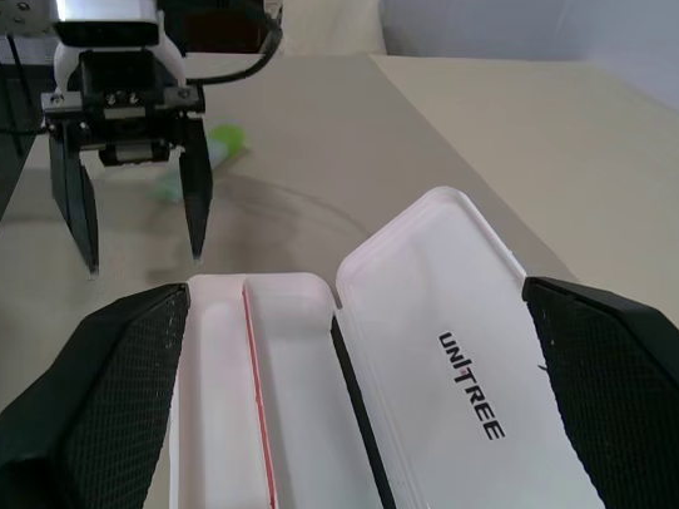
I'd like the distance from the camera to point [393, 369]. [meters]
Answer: 0.243 meters.
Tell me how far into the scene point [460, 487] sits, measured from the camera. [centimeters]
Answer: 19.5 centimeters.
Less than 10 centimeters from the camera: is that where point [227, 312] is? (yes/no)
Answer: No.
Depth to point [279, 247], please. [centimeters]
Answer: 35.0 centimeters.
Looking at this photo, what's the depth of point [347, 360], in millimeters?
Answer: 261 millimeters.
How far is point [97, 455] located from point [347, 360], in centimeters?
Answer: 20.6 centimeters.
